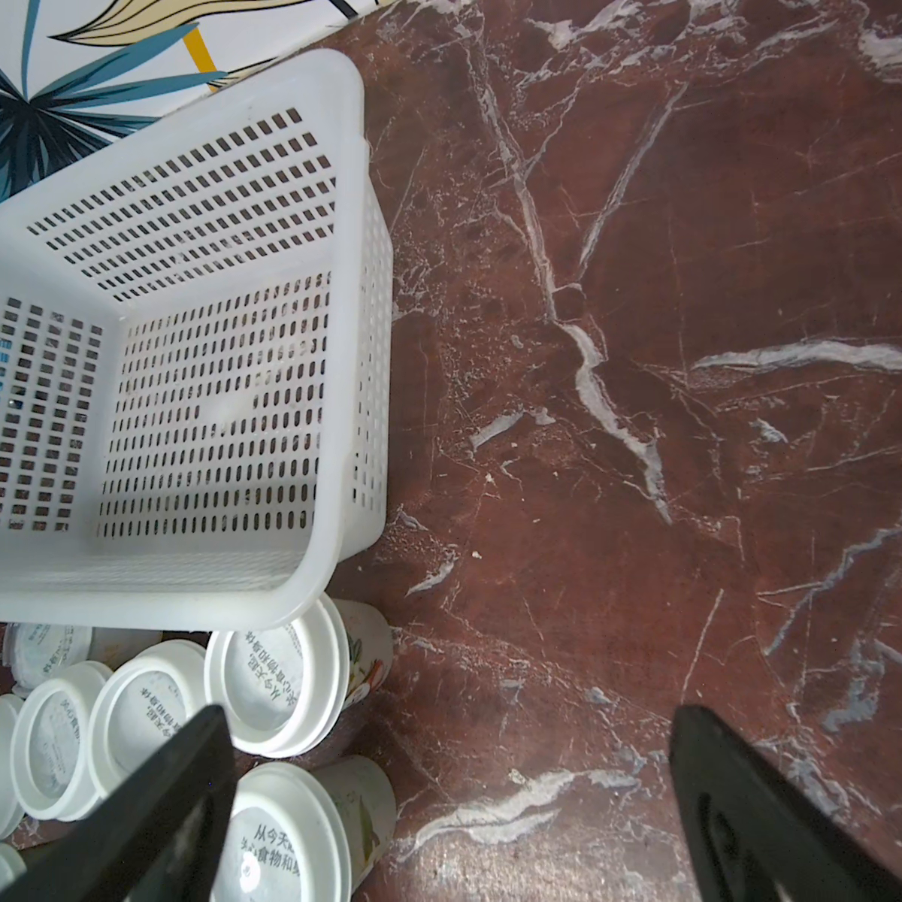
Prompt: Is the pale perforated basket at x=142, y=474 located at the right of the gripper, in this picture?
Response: No.

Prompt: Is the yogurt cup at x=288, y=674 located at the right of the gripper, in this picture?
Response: No.

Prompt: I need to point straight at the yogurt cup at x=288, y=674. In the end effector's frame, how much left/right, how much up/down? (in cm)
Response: Aligning the claw with the yogurt cup at x=288, y=674 in the gripper frame takes 7.5 centimetres to the left and 10.5 centimetres down.

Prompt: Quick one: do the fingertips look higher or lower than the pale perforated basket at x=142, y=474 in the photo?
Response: In the photo, the fingertips appear lower than the pale perforated basket at x=142, y=474.

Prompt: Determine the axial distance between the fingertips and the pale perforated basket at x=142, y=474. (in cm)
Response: Roughly 27.5 centimetres.

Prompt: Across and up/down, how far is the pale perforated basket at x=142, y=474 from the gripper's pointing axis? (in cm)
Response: You'd move 23.9 centimetres to the left and 10.7 centimetres down.

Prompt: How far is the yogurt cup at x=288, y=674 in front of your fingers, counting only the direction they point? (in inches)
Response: 4.0 inches or so.

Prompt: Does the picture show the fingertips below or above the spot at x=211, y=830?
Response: In the picture, the fingertips are above the spot at x=211, y=830.

